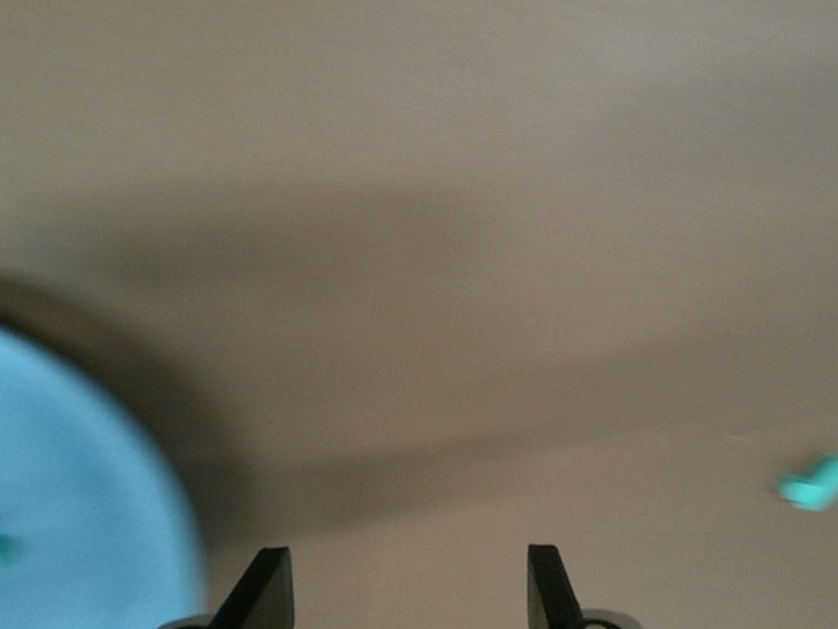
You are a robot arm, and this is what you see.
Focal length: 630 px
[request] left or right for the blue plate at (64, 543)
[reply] Left, that's it.
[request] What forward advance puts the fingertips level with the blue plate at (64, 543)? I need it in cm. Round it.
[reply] That'd be 7cm.
